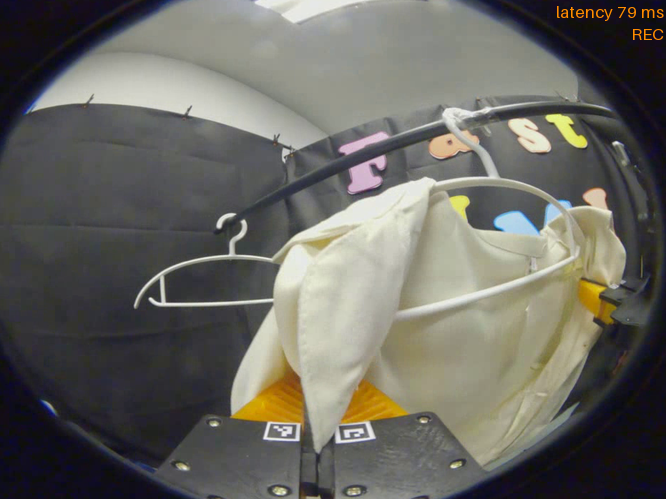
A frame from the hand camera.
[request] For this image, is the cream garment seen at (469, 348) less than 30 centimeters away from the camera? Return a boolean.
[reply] true
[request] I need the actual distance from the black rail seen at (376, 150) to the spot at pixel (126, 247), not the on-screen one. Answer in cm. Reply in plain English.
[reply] 83.4 centimeters
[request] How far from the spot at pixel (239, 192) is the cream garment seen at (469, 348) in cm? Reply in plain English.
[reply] Roughly 113.0 centimeters in a straight line.
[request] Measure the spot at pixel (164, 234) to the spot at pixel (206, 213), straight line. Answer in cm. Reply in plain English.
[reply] That's roughly 22.3 centimeters.
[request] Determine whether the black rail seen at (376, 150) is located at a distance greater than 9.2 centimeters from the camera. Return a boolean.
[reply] true
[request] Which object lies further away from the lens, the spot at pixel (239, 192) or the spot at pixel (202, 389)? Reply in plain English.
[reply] The more distant is the spot at pixel (239, 192).
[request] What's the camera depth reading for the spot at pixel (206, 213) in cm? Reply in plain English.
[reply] It's about 85.4 centimeters away.
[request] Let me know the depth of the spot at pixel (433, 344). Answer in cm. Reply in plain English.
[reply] Its depth is about 13.7 centimeters.
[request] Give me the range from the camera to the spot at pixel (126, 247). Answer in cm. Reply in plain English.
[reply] About 55.0 centimeters.
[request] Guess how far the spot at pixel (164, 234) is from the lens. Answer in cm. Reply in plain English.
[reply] Depth: 68.3 centimeters.
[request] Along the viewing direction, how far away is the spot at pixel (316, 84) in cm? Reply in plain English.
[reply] It's 213.8 centimeters away.
